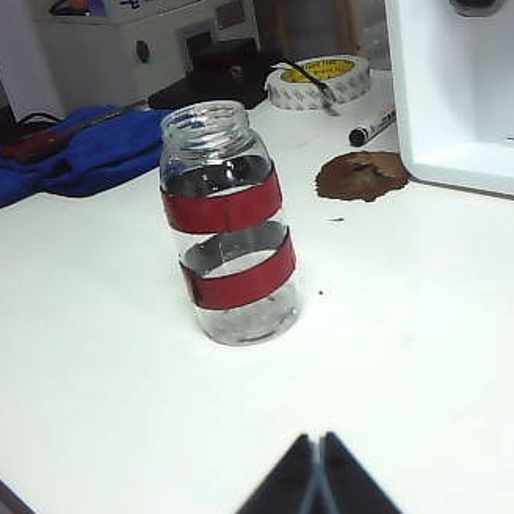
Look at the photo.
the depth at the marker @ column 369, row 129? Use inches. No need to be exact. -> approximately 26 in
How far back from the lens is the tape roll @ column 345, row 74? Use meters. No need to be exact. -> approximately 0.77 m
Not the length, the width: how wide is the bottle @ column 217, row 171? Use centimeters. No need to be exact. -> approximately 6 cm
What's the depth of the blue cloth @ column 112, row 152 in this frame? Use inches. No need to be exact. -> approximately 26 in
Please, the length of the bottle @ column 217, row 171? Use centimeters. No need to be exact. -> approximately 13 cm
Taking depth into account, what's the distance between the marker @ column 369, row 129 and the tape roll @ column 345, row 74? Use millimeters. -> approximately 141 mm
